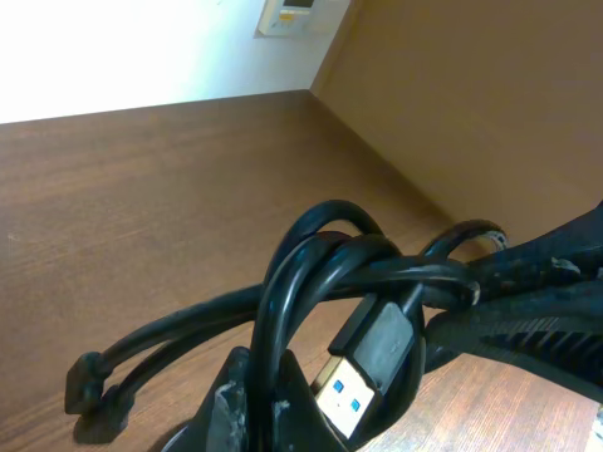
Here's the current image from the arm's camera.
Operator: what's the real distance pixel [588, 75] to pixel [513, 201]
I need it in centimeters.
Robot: 22.5cm
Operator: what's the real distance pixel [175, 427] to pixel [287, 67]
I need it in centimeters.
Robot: 72.6cm
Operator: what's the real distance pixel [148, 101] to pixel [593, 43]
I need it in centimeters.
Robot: 69.9cm
